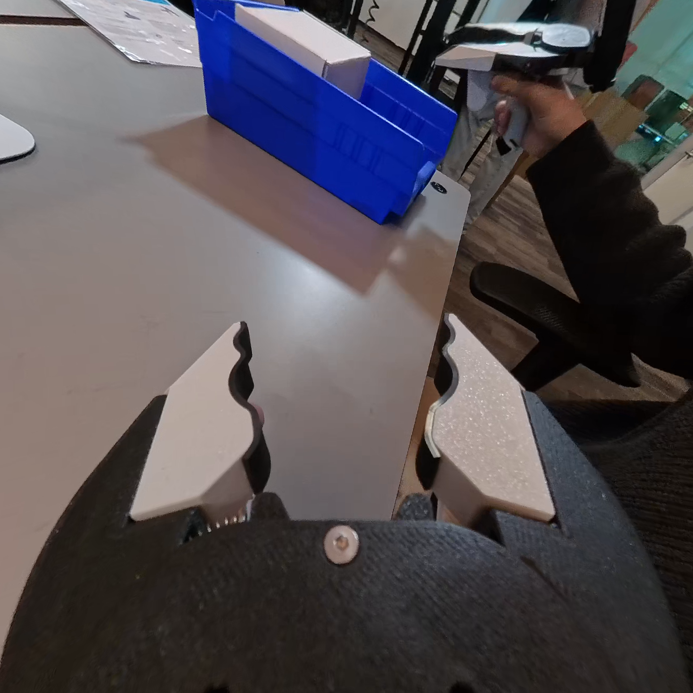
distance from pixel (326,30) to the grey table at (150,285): 0.413 meters
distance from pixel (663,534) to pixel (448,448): 0.197 meters
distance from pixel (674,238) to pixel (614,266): 0.054 meters
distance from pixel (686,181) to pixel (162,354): 4.158 meters
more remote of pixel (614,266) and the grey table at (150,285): Pixel (614,266)
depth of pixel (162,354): 0.190 meters
